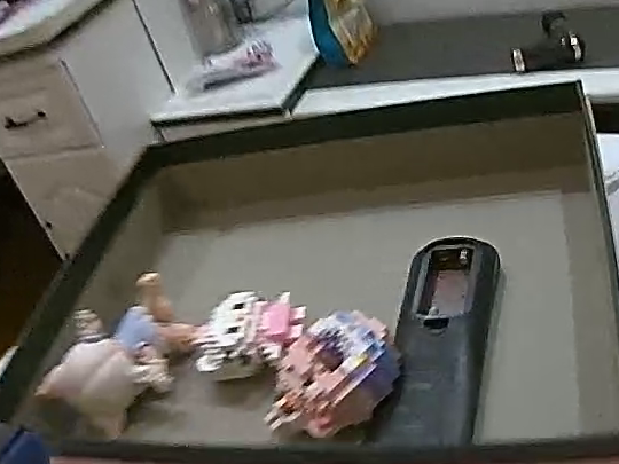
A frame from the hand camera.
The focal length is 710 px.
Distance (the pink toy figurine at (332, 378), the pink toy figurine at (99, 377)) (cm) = 11.7
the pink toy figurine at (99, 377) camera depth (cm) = 31.9
